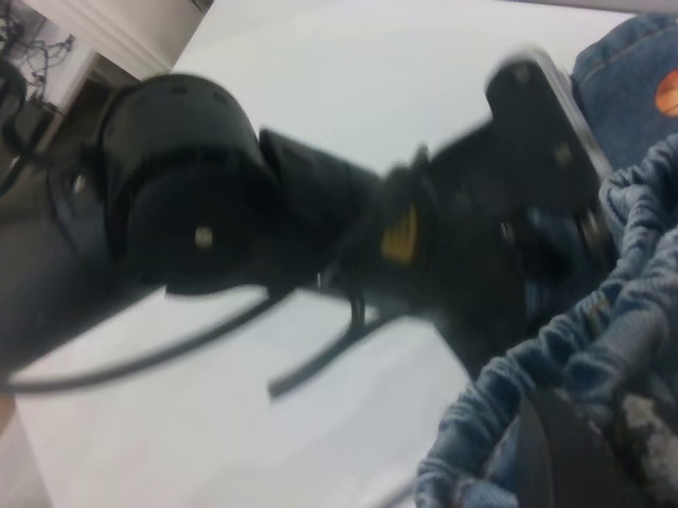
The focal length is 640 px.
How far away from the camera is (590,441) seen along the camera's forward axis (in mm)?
100

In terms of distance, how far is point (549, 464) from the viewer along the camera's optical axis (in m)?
0.095

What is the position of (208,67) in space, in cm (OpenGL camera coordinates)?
(-15.9, 24.5, -82.5)

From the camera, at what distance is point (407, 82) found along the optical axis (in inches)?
21.90

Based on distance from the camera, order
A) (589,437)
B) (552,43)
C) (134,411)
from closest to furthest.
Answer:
(589,437), (552,43), (134,411)

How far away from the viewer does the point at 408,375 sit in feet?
1.434

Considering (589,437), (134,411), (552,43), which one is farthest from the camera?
(134,411)

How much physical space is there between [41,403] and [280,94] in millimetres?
467

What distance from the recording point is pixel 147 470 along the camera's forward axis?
1.946ft

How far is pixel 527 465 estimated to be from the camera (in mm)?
96

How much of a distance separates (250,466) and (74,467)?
0.275 metres

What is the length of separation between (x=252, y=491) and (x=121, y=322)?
31.2 cm

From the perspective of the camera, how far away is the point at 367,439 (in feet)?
1.442

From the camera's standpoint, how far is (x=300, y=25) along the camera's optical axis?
70.9 centimetres

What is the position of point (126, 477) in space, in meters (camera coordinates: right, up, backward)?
(-0.194, -0.206, -0.611)

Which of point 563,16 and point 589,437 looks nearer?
point 589,437

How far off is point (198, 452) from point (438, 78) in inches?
14.71

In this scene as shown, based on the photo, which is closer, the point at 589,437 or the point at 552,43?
the point at 589,437

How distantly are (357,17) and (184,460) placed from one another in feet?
1.478

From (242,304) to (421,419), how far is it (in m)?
0.234

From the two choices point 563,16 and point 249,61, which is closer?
point 563,16

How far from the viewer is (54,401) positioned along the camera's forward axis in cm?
76.1

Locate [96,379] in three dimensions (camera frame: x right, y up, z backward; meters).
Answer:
(-0.260, -0.133, -0.715)
